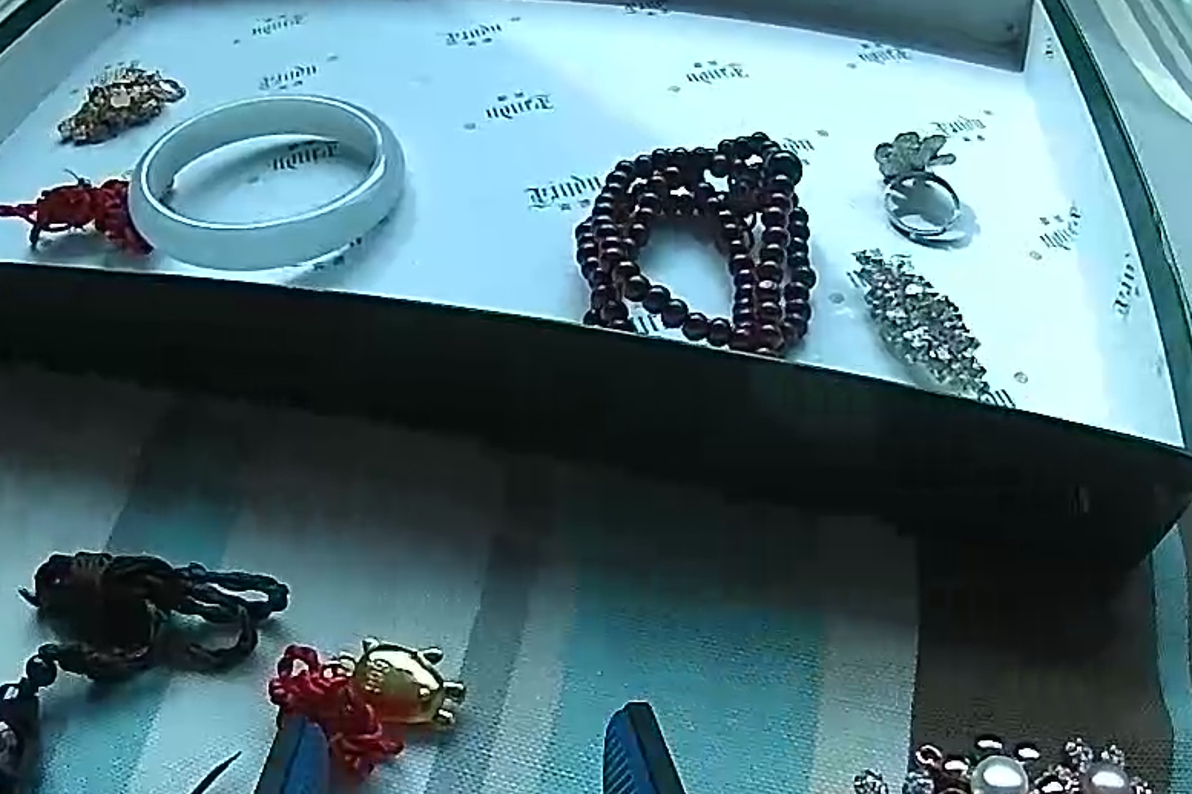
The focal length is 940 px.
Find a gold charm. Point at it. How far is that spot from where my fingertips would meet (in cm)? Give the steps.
Where the fingertips would meet: at (475, 765), depth ≈ 12.9 cm
Gold charm: at (399, 682), depth ≈ 14.5 cm
Forward = object depth - fingertip depth = 14.5 - 12.9 = 1.6 cm
Right of the fingertips ≈ -1.2 cm
Down from the fingertips ≈ -0.9 cm
Straight-line distance = sqrt(forward^2 + right^2 + down^2) = sqrt(1.6^2 + (-1.2)^2 + (-0.9)^2) = 2.2 cm
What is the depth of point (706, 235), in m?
0.204
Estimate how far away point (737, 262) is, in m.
0.189
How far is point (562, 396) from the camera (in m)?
0.158
